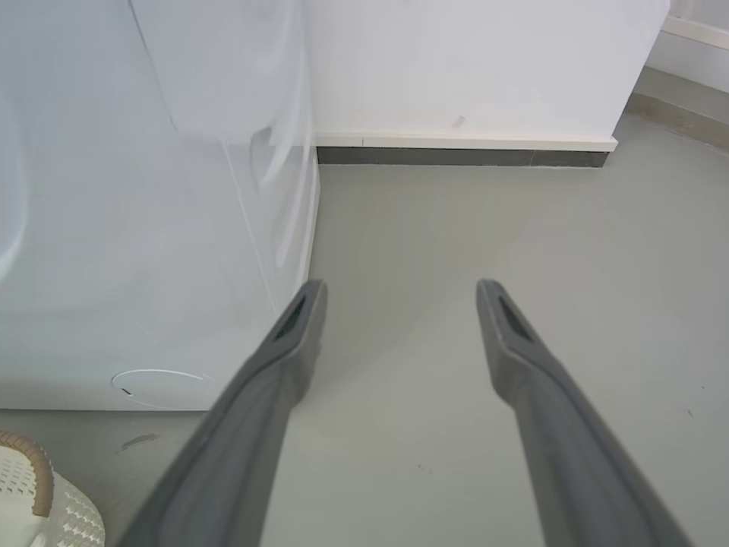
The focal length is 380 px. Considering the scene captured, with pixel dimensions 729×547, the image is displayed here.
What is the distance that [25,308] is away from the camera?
0.31 meters

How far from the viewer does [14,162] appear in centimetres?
22.4

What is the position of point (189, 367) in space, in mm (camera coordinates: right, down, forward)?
(-171, 92, 381)

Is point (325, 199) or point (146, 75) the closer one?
point (146, 75)

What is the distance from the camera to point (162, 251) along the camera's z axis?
0.848 ft

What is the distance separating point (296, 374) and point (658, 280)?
0.76 meters

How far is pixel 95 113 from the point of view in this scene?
18.6 cm

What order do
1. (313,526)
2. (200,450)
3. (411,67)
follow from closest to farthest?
(200,450) < (313,526) < (411,67)

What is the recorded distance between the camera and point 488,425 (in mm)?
471

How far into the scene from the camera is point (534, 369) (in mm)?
77

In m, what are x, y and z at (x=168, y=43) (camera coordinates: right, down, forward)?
(-0.096, -0.114, 0.188)

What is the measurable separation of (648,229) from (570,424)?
849 millimetres

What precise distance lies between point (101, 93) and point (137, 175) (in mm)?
45

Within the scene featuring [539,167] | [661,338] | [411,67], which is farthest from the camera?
[539,167]

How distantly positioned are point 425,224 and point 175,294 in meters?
0.53

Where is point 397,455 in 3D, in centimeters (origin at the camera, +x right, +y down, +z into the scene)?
(4.0, 22.1, 45.4)

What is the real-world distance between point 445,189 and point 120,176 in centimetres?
68.8

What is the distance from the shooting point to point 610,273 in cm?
63.5

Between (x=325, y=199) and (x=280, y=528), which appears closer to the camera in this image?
(x=280, y=528)

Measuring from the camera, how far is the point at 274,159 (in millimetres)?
421

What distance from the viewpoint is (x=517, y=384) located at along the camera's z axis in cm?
8.1

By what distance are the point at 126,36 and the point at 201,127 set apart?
0.07 metres

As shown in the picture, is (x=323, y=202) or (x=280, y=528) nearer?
(x=280, y=528)
